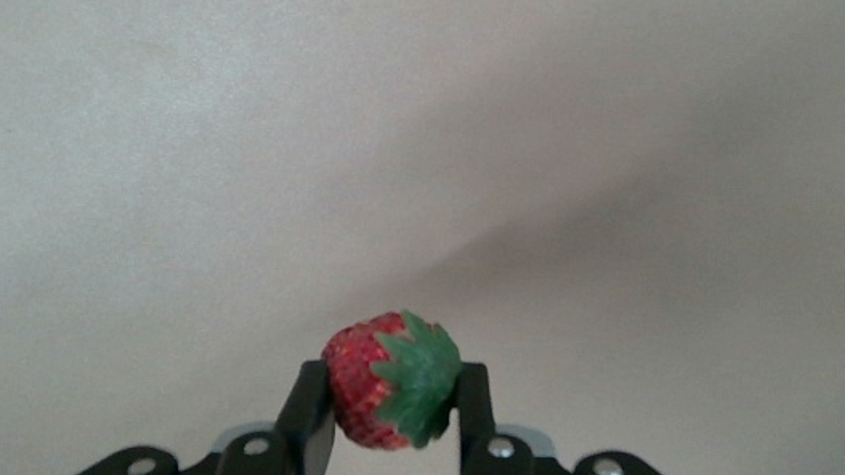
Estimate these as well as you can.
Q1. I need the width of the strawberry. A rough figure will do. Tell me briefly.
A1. The width across the strawberry works out to 0.03 m.

